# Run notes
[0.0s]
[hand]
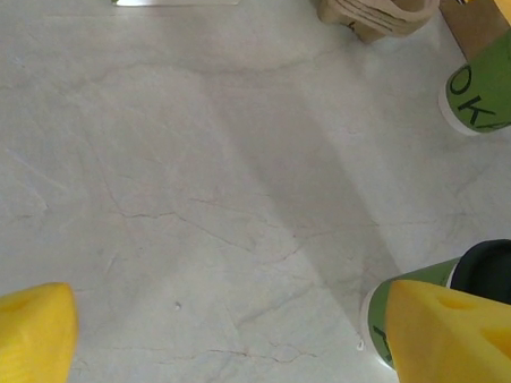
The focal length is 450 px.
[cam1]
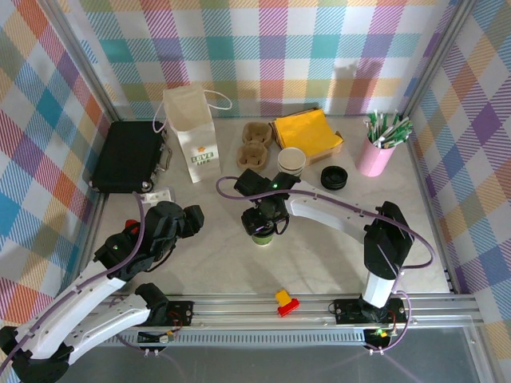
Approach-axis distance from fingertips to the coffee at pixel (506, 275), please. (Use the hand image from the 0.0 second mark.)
106 millimeters.
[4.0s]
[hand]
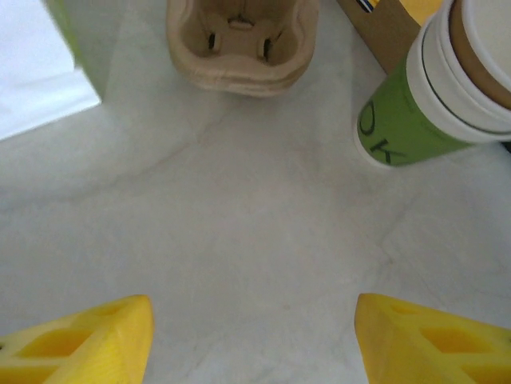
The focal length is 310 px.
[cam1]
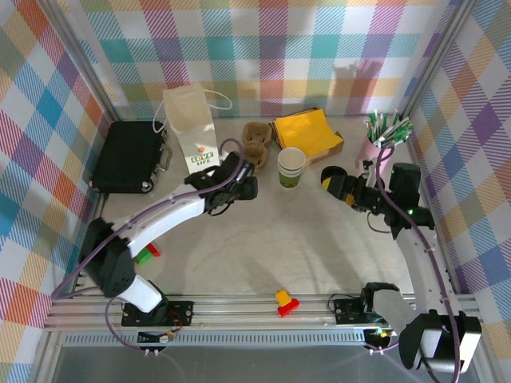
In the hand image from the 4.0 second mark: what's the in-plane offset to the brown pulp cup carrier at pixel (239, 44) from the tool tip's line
Left by 9 millimeters / up by 69 millimeters.
